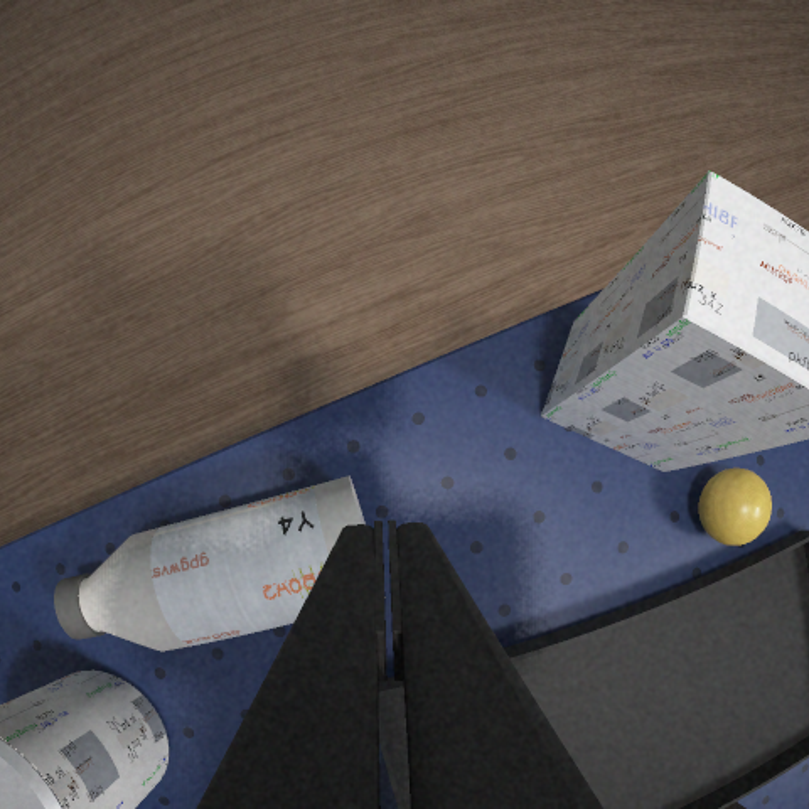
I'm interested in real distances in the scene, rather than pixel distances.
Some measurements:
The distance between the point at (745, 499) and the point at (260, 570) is 22.1 cm.
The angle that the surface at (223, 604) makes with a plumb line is 67°.
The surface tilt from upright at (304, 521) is 61°.
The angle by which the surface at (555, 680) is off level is 0°.
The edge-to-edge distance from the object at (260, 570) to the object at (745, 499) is 16.1 cm.
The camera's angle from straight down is 12°.
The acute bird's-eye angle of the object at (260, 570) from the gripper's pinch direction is 14°.
